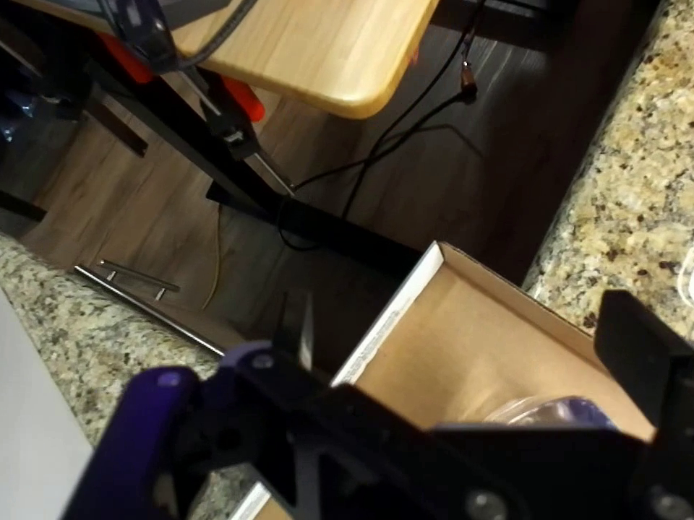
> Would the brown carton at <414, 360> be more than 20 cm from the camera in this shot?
Yes.
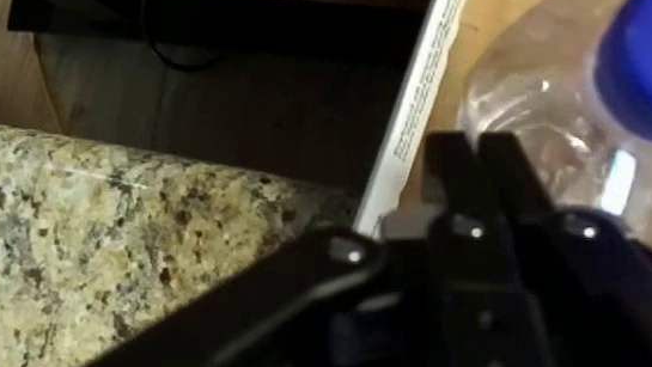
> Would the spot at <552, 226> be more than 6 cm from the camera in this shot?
Yes.
